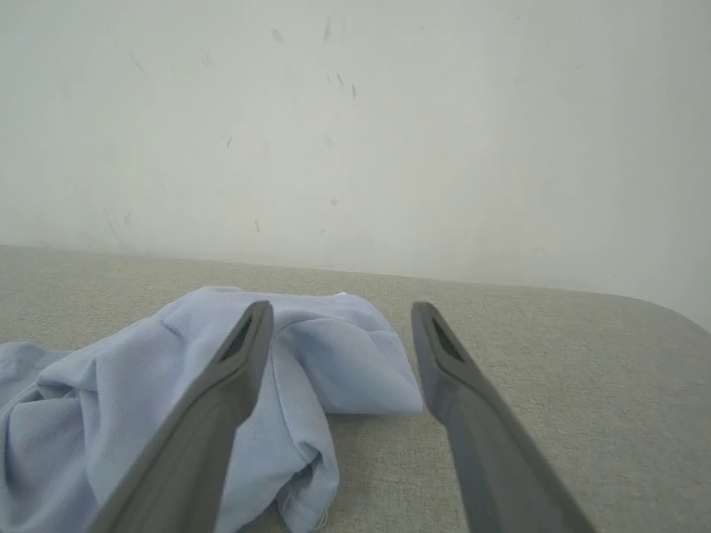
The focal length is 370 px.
1. Would you say the spot at (54, 358) is behind the spot at (451, 111), depth-wise, from the camera's view?
[1] Yes [2] No
2
2. Report the depth value at the spot at (446, 93).
[1] 894 mm [2] 231 mm [3] 455 mm [4] 118 mm
3
3. what is distance of the spot at (28, 109) to the camera
[1] 522 mm [2] 1544 mm [3] 749 mm [4] 1076 mm
1
4. What's the depth of the spot at (128, 21) in this frame?
[1] 763 mm [2] 451 mm [3] 266 mm
2
5. Checking: how far is the spot at (542, 84) from my camera right now?
[1] 438 mm [2] 783 mm [3] 245 mm
1
